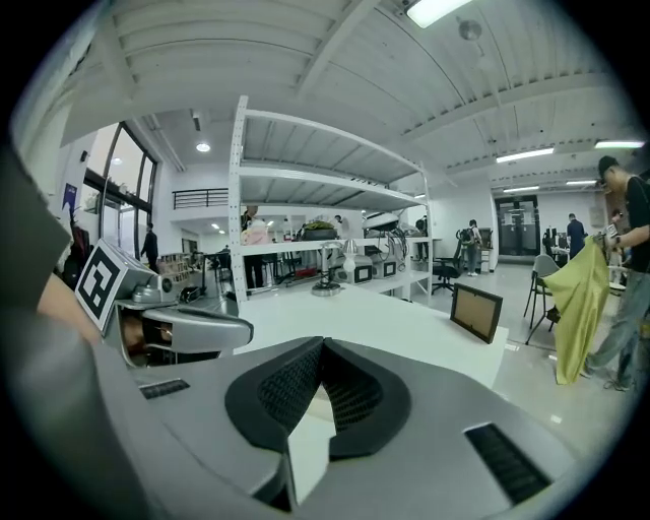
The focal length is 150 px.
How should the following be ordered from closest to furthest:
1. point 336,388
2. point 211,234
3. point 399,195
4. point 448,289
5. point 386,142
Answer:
1. point 336,388
2. point 399,195
3. point 386,142
4. point 448,289
5. point 211,234

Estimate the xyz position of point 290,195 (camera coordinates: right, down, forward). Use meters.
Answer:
(-0.280, -0.528, 1.186)

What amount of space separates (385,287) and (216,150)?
660.6 centimetres

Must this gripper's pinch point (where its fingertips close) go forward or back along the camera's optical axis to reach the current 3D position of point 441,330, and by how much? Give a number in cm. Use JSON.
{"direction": "forward", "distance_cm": 22.0}

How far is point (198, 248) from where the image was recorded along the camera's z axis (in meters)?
4.757

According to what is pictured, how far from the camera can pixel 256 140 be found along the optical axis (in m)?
0.933

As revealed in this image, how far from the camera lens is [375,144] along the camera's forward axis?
110.5 centimetres

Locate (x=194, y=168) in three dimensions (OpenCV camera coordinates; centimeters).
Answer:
(-508.4, -357.7, 434.9)

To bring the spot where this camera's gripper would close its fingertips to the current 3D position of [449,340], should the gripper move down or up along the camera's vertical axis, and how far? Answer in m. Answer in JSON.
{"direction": "down", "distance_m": 0.139}

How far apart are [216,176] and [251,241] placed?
6.317 m

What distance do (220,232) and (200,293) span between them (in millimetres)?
3839

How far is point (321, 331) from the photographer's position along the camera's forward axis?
0.407 metres

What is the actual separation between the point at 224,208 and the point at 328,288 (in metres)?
6.264

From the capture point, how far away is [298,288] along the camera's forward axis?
46.71 inches

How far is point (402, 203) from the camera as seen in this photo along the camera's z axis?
4.917ft

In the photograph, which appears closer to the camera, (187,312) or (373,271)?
(187,312)

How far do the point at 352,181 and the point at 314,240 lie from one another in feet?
1.757

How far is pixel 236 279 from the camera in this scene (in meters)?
0.687

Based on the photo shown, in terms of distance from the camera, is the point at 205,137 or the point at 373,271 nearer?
the point at 373,271

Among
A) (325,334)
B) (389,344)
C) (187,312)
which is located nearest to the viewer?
(187,312)

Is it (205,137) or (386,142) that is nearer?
(386,142)

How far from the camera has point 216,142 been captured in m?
3.678

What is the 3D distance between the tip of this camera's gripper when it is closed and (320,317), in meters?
0.417

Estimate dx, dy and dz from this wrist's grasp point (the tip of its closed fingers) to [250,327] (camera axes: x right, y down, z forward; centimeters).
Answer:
(-7.0, 1.7, 3.4)

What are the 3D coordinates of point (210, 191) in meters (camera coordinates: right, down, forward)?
(-4.439, -2.658, 4.852)

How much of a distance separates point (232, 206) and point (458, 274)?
3216 millimetres

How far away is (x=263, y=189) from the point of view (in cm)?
98.1
